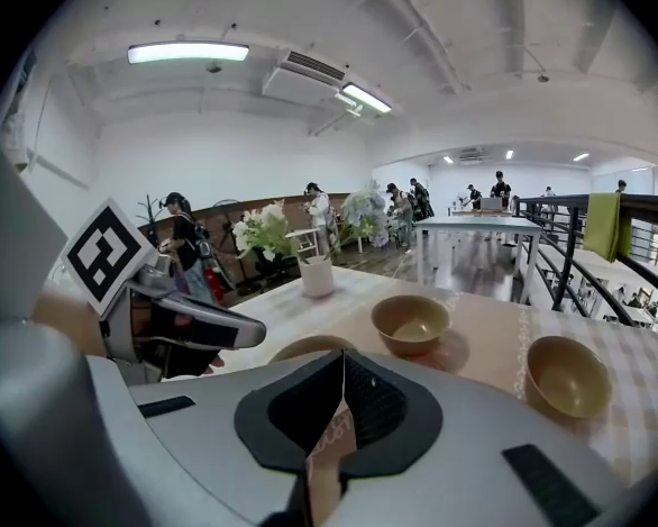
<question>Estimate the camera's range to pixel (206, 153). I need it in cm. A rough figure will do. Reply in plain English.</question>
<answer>In camera coordinates, pixel (206, 153) has a depth of 200 centimeters.</answer>
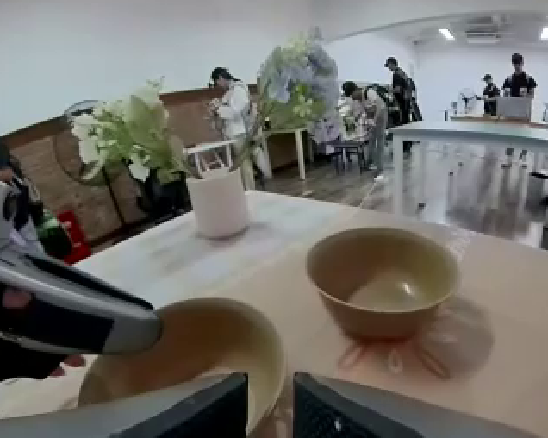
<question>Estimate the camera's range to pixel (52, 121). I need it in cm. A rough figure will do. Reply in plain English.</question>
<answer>In camera coordinates, pixel (52, 121) has a depth of 185 centimeters.</answer>
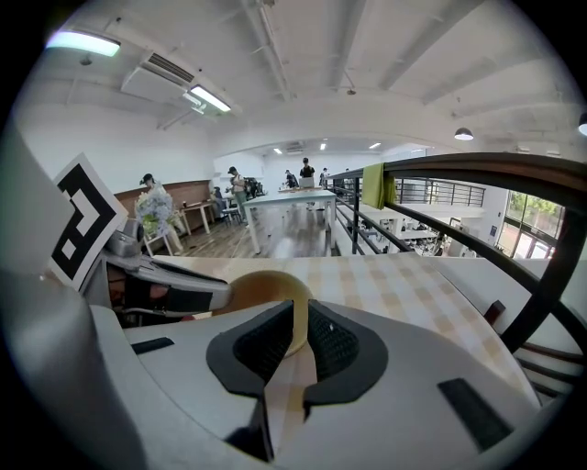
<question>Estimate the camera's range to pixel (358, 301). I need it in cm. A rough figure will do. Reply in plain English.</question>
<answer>In camera coordinates, pixel (358, 301) has a depth of 21 centimeters.</answer>
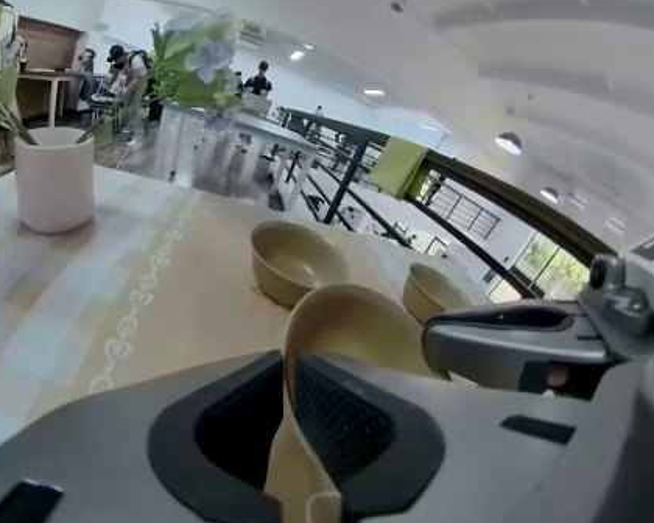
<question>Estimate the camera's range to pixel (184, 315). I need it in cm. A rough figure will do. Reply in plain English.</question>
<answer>In camera coordinates, pixel (184, 315) has a depth of 16 centimeters.</answer>
